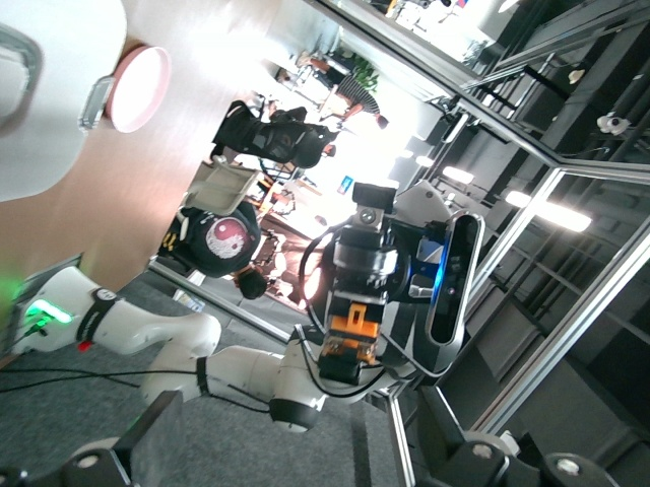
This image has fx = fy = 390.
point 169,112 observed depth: 1017 mm
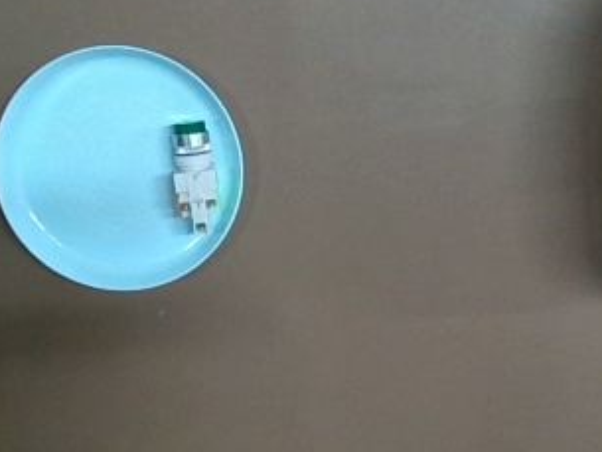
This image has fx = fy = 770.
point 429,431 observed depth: 648 mm
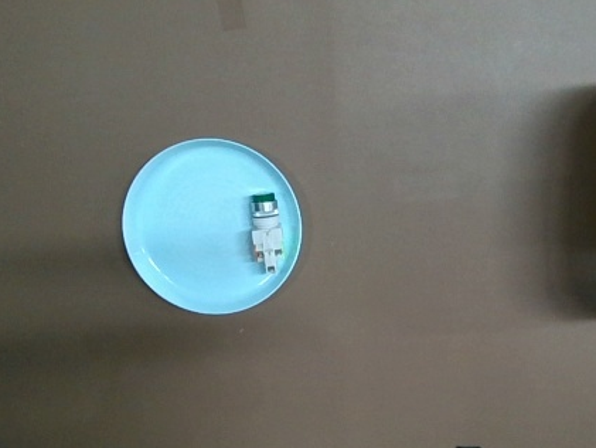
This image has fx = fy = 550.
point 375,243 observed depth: 591 mm
